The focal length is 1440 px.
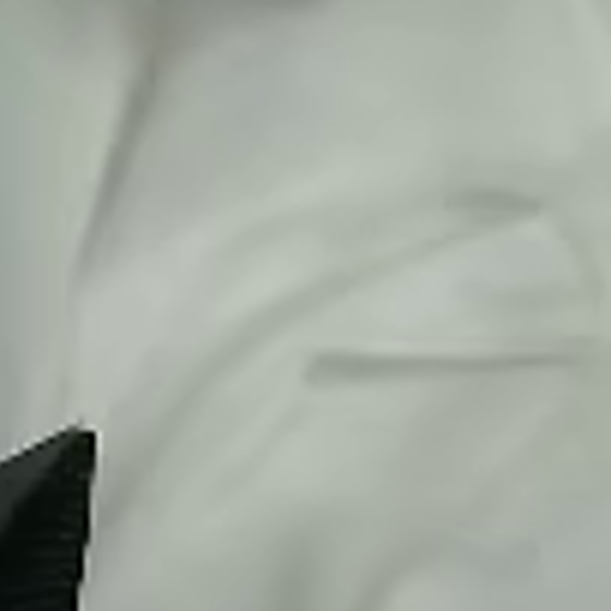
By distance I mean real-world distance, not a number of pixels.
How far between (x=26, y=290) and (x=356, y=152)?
0.06m

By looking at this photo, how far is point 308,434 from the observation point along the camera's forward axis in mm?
268

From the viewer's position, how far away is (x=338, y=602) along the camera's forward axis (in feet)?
0.96

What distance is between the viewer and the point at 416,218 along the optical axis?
0.832 ft

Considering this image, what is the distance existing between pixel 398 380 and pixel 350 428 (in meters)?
0.01

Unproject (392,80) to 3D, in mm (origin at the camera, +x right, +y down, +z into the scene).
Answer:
(14, -37, 237)

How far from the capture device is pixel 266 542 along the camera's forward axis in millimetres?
276

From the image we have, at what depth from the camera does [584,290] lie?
278mm

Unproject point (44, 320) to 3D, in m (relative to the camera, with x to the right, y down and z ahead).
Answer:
(-0.042, 0.002, 0.235)

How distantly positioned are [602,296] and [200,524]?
89 millimetres

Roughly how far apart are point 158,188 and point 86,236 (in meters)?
0.01

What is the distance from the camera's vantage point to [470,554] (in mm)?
301

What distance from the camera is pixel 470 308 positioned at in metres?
0.27

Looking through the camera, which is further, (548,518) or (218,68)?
(548,518)

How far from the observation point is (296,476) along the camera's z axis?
271mm

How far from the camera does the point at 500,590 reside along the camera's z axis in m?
0.31

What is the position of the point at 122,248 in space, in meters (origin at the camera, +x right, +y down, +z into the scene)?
(-0.029, -0.009, 0.233)

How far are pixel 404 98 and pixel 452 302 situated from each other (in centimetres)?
4.4

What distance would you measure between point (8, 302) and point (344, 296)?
2.33 inches
